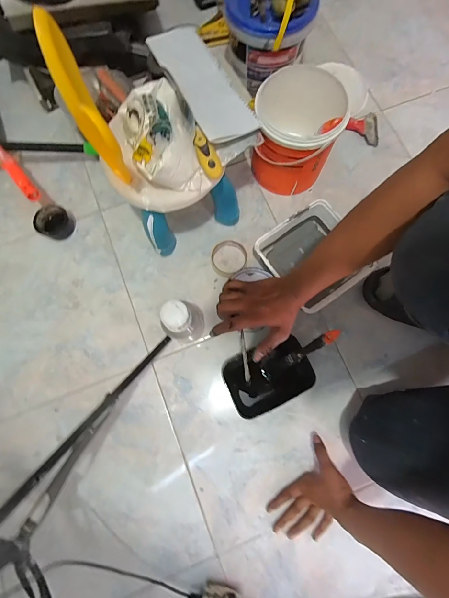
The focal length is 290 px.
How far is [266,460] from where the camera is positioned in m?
0.596

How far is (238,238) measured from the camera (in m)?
0.697

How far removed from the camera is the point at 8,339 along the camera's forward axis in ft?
2.113

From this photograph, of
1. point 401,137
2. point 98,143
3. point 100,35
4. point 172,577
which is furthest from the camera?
point 401,137

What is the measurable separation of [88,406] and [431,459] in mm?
621

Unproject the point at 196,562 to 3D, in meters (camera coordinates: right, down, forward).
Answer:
(-0.054, 0.499, 0.554)

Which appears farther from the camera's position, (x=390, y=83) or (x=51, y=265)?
(x=390, y=83)

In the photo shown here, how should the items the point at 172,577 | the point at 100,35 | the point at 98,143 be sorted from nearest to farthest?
the point at 98,143 → the point at 172,577 → the point at 100,35

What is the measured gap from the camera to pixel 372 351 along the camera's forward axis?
642 millimetres

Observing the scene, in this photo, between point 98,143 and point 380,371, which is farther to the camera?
point 380,371

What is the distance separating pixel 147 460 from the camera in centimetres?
60.0

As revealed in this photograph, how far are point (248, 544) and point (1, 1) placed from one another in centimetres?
119.2

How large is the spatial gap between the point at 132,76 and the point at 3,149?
385 mm

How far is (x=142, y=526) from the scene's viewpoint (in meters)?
0.568

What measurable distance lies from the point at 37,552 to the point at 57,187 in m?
0.757

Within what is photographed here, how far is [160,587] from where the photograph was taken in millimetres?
528

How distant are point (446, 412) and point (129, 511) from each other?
23.33 inches

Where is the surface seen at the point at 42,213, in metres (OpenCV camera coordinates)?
(-0.422, -0.198, 0.678)

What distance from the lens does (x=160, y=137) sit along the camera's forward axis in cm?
44.1

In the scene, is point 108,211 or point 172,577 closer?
point 172,577

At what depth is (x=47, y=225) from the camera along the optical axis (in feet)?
2.238

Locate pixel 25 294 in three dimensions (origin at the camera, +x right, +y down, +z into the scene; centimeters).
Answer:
(-45.8, -0.9, 67.2)

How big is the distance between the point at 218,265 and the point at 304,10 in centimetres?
56.1
